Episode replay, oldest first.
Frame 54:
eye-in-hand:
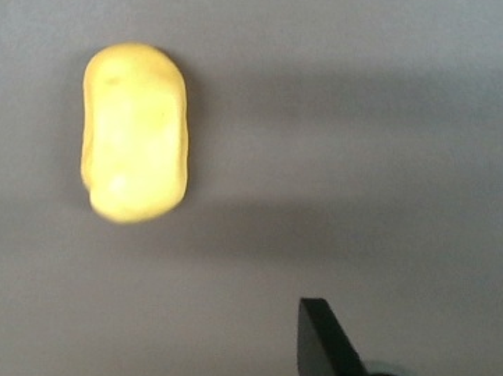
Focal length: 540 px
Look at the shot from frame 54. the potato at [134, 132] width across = 5.1 cm
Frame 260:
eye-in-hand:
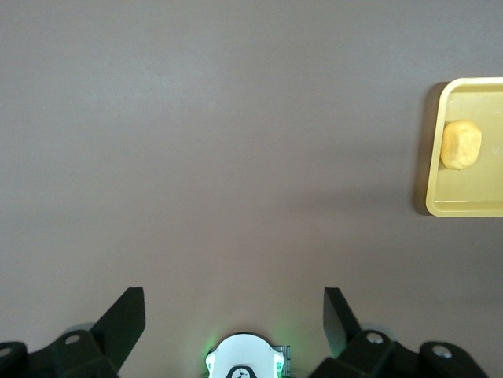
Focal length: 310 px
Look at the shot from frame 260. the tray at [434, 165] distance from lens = 58.7 cm
